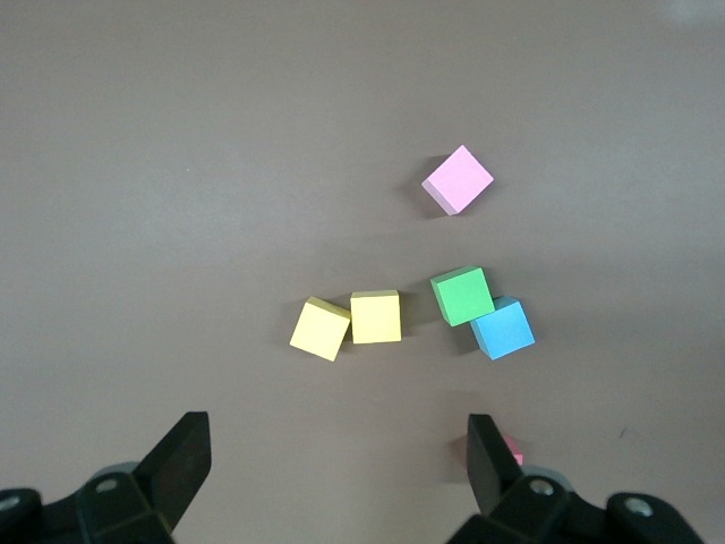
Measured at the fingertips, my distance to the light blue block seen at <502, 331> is 45 centimetres.
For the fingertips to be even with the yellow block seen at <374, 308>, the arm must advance 41 centimetres.
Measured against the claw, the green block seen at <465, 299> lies right.
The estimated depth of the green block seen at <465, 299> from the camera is 57 centimetres.
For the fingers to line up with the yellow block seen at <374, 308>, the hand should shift 2 centimetres to the right.
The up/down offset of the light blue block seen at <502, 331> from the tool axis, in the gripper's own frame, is 4 centimetres down.
